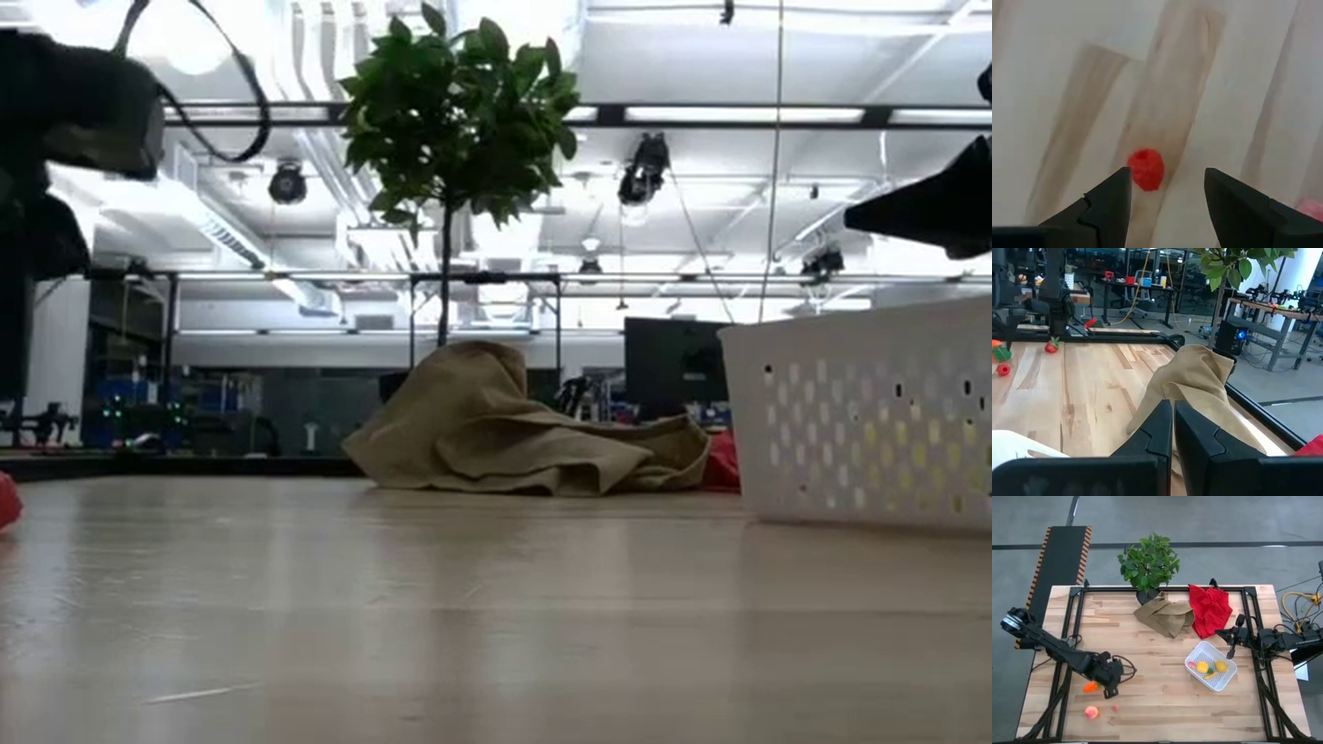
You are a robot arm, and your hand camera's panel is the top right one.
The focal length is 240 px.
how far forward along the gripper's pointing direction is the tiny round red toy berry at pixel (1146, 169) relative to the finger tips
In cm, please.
Approx. 5 centimetres.
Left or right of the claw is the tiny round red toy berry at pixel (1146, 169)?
Left for the tiny round red toy berry at pixel (1146, 169).
